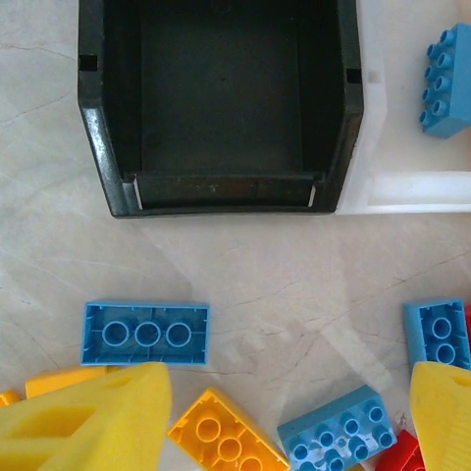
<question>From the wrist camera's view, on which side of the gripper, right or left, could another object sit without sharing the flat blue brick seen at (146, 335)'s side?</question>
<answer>Right.</answer>
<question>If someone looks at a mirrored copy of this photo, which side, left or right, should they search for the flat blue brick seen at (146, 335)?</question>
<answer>Right.</answer>
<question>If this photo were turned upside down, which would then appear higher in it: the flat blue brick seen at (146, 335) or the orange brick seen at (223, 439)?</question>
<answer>The orange brick.</answer>
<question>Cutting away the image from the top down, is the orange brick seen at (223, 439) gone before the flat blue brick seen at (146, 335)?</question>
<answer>No.</answer>
